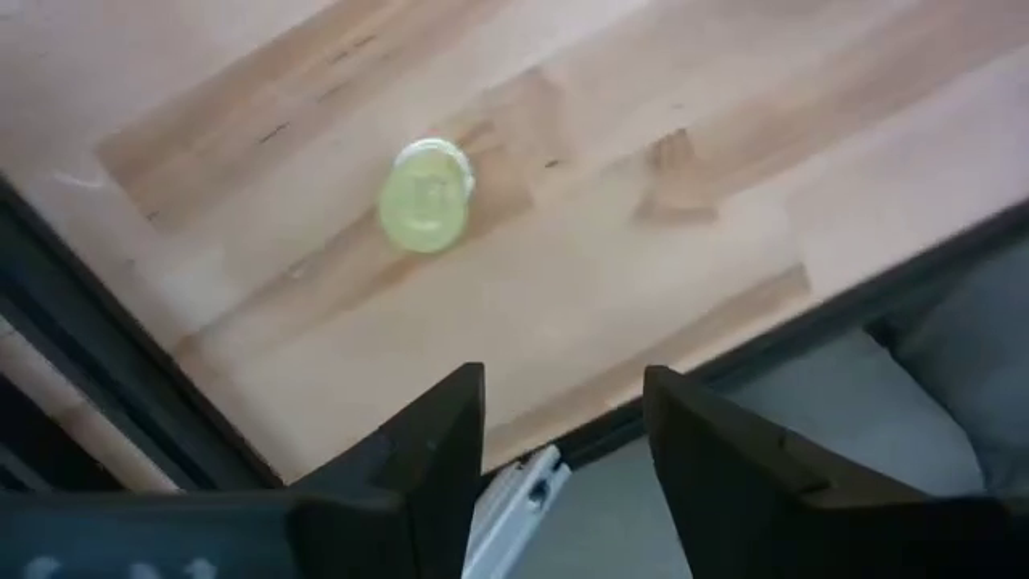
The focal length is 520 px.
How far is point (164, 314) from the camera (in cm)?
19.6
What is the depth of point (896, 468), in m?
0.264
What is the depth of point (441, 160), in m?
0.185
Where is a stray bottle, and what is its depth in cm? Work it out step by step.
Position in the image: (425, 195)
Opposite edges: (411, 251), (439, 139)
Size in the image = √((439 − 411)² + (251 − 139)²) = 115 px
True size ≈ 4.2 cm
Distance from the camera = focal length × true size / size in the image = 520 × 4.2 / 115 = 19.0 cm
